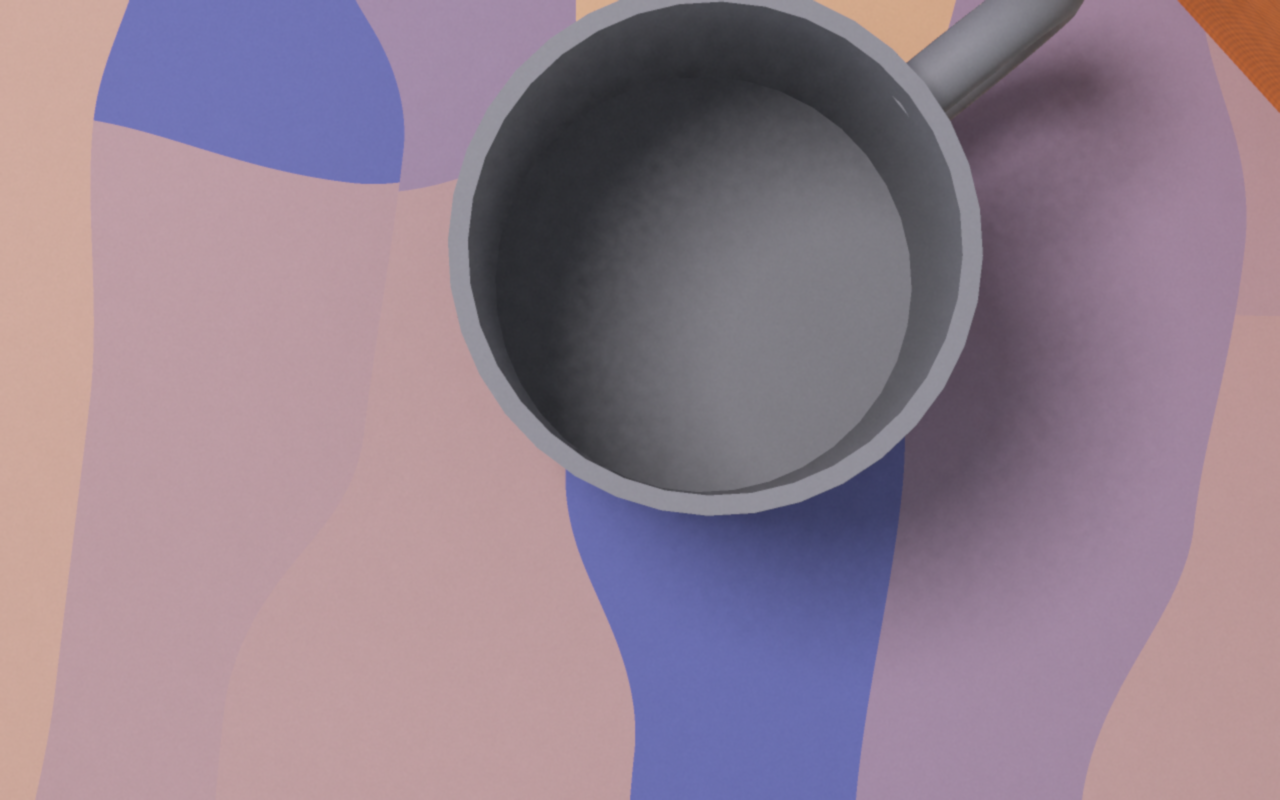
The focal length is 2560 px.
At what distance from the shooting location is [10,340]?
1.514ft

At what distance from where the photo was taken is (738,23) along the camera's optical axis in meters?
0.402

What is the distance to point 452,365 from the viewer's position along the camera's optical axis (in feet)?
1.513

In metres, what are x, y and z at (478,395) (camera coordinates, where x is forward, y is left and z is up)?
(0.461, 0.029, 0.001)

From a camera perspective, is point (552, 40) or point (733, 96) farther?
point (733, 96)

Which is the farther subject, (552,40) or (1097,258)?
(1097,258)

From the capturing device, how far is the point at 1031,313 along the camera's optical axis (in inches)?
18.17

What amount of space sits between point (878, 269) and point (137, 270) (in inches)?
5.26

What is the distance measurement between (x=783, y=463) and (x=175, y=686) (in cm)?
11.6

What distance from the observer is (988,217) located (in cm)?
46.2

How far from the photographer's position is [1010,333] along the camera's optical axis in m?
0.461

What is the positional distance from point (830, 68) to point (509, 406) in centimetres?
8.0

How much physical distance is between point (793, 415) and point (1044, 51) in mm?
80

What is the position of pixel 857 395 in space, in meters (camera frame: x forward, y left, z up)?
(0.457, -0.039, 0.001)

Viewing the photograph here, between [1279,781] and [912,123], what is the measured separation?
14.7 centimetres

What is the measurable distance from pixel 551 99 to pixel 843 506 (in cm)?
9.6

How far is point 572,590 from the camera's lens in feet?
1.510

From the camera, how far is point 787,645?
1.508 ft

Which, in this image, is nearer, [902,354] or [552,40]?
[552,40]

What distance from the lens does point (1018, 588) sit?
1.509 ft

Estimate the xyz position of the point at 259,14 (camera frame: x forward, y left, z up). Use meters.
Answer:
(0.463, 0.069, 0.070)
